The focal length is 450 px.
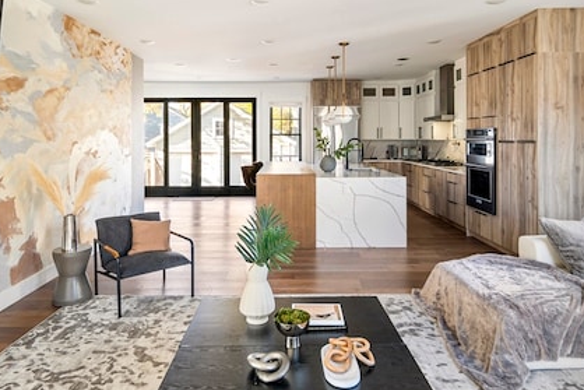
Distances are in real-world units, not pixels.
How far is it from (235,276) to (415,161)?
5.84 meters

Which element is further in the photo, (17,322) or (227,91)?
(227,91)

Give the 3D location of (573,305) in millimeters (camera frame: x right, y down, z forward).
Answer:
(1651, 644, 2676)

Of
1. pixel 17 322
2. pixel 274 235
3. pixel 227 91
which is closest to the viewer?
pixel 274 235

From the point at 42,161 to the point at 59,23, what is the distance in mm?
1442

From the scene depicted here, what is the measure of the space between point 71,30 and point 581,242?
508 cm

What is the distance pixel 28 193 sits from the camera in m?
4.05

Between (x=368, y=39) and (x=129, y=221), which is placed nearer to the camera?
(x=129, y=221)

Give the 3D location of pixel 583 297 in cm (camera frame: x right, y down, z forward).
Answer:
(174, 60, 272)

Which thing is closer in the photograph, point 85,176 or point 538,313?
point 538,313

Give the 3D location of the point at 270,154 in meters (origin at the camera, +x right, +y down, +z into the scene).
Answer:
(-0.50, -0.95, 10.45)

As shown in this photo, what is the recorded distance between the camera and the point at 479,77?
5929 millimetres

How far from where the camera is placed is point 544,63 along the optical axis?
4.64 m

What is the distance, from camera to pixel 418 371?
1.88 metres

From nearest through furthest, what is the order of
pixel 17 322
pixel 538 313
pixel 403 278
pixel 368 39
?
pixel 538 313, pixel 17 322, pixel 403 278, pixel 368 39

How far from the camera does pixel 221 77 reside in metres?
9.32

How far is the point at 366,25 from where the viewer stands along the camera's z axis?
514 cm

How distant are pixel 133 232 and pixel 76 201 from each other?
4.42 ft

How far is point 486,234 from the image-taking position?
584 cm

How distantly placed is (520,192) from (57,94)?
5.05 meters

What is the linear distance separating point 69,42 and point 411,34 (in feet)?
13.0

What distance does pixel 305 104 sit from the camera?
10265 mm

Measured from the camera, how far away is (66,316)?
3.51 meters
